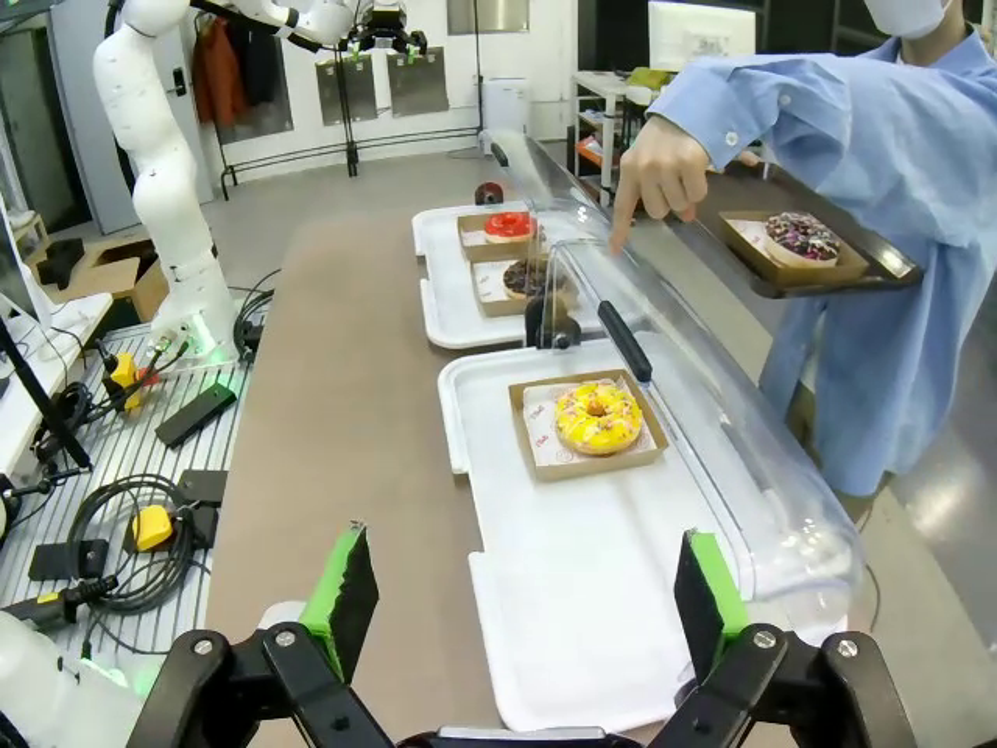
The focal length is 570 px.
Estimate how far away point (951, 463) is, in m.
1.569
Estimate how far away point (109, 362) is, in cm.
86.7
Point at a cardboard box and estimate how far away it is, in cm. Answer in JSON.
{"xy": [628, 458], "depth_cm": 56.6}
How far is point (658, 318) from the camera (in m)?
0.461
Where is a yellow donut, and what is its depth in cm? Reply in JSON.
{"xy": [600, 416], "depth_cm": 60.4}
